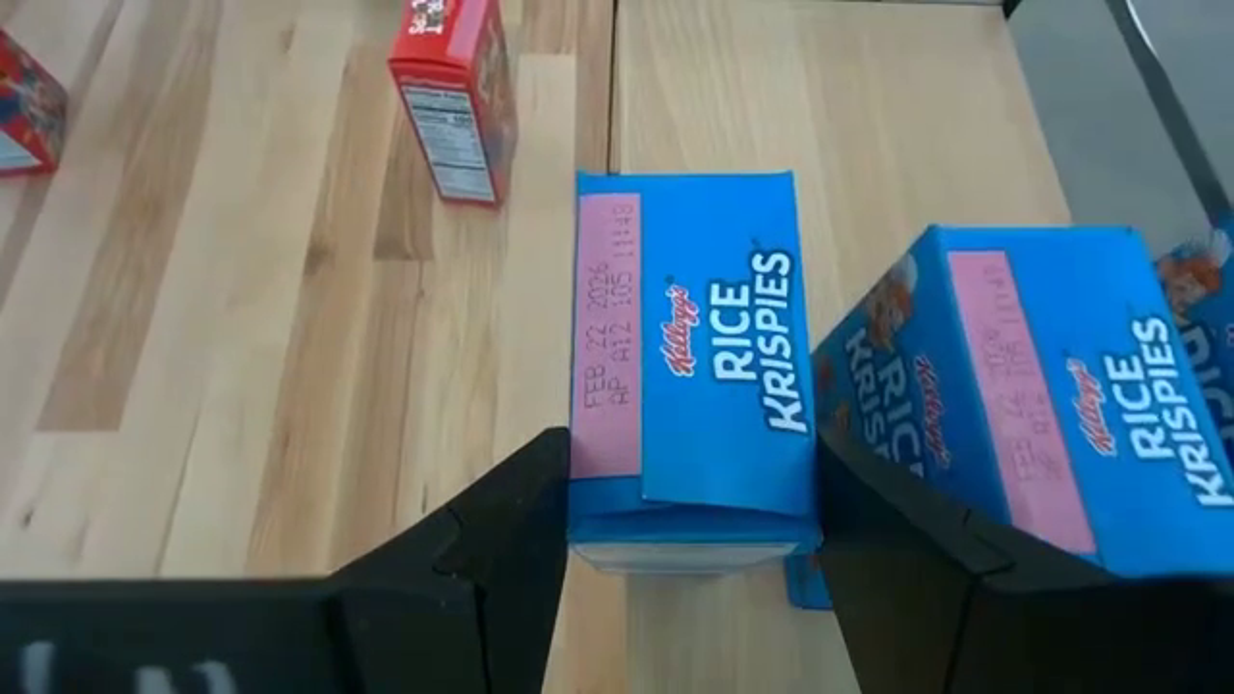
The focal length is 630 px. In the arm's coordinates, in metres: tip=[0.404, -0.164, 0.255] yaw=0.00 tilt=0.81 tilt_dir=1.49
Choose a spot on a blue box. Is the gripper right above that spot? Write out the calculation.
Blue box: pixel (689, 357)
Where the gripper would land: (685, 457)
Error right in the image: about -0.001 m
Error up in the image: about 0.015 m
Image right, in the arm's axes = (cos(yaw), sin(yaw)) = (cos(0.00), sin(0.00)) = (1.000, 0.000)
Image up, in the arm's axes = (-sin(yaw), cos(yaw)) = (0.000, 1.000)
Move = error right * image right + error up * image up = -0.001 * (1.000, 0.000) + 0.015 * (0.000, 1.000) = (-0.001, 0.015) m
Target = tip + move = (0.404, -0.164) + (-0.001, 0.015) = (0.403, -0.149) m
Length of the move = sqrt((-0.001)^2 + 0.015^2) = 0.015 m
Lined up (within 0.02 m)? 0.015 < 0.02, so yes
